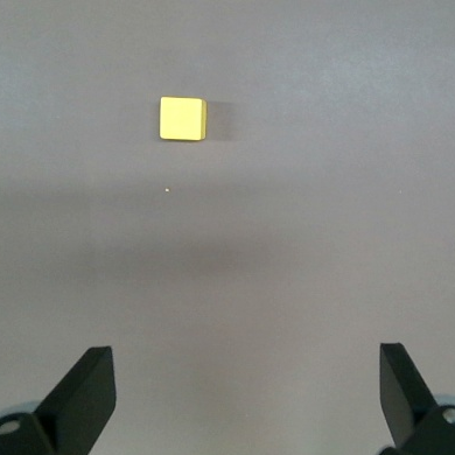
the small plain yellow cube at (182, 113)_width: 54 millimeters
lens-to-small plain yellow cube at (182, 113) distance: 542 millimeters
